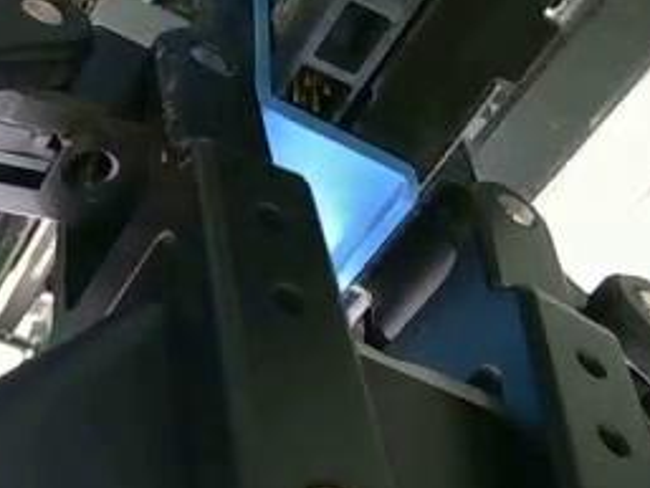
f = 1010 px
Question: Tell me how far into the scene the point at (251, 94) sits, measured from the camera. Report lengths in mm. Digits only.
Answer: 117

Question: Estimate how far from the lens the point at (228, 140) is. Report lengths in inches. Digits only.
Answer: 4.2

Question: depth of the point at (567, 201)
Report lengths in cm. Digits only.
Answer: 45.3

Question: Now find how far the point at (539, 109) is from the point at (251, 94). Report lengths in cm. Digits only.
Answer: 11.3

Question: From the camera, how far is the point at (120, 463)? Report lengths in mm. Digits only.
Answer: 73

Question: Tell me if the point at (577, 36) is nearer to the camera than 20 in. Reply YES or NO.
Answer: YES.

